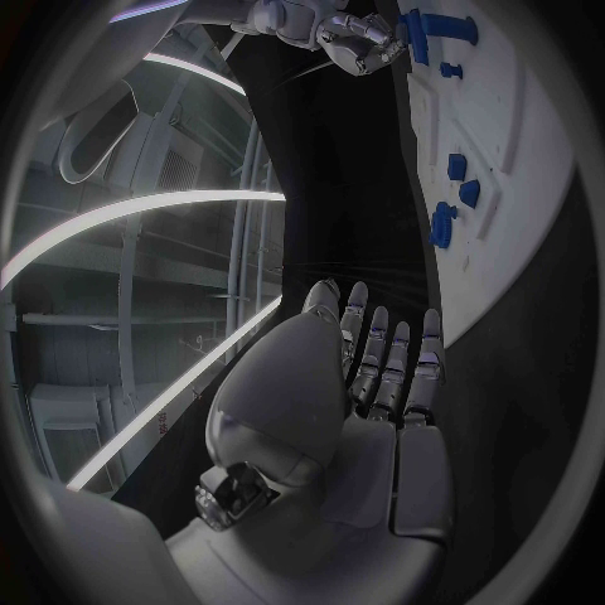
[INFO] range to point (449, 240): 16 cm
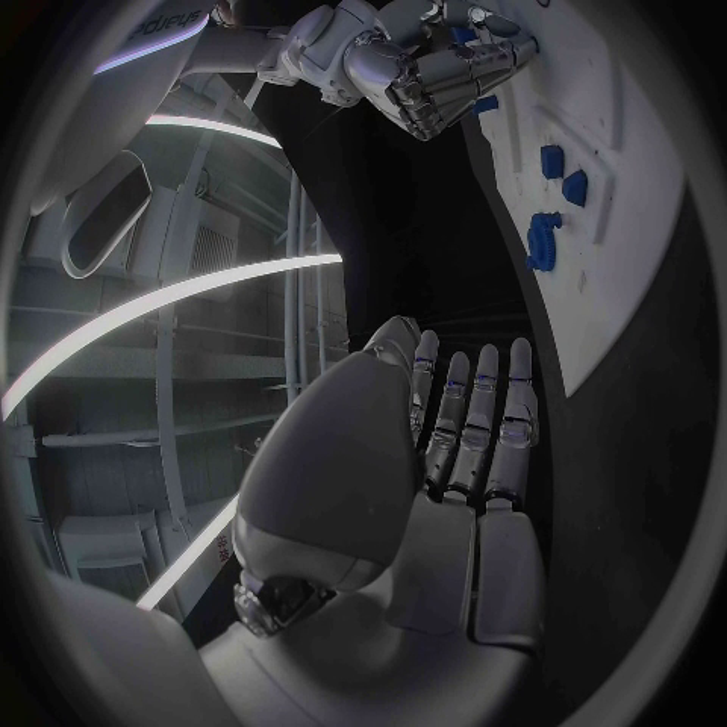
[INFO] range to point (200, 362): 173 cm
